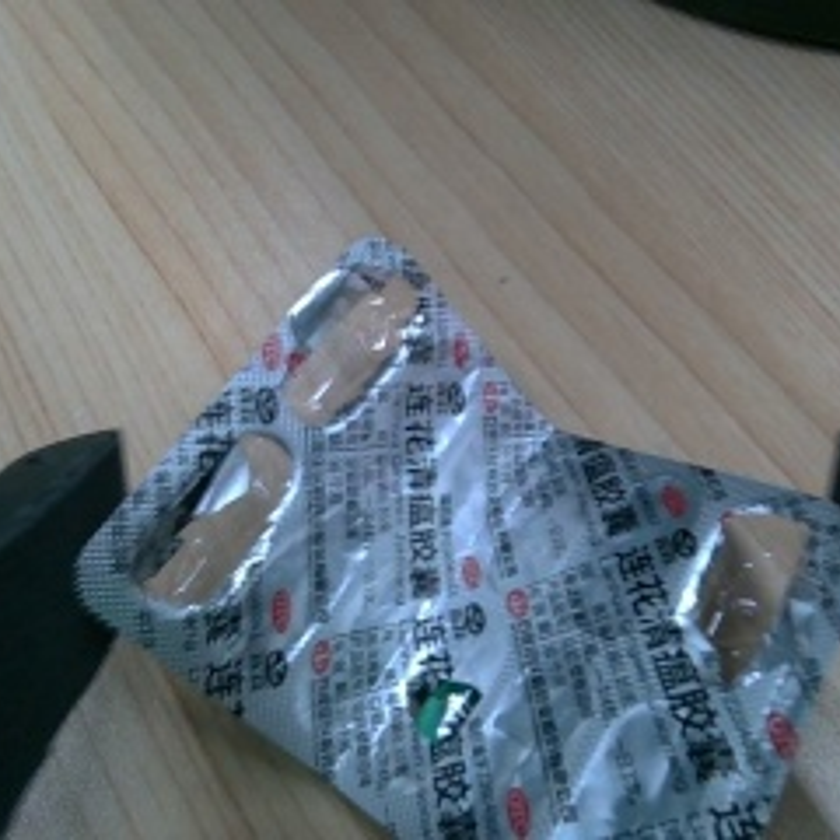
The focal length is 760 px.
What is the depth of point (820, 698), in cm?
10.1
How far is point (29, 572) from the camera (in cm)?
6.8
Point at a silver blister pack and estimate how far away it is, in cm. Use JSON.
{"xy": [512, 614], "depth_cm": 9.7}
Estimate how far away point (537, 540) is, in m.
0.10
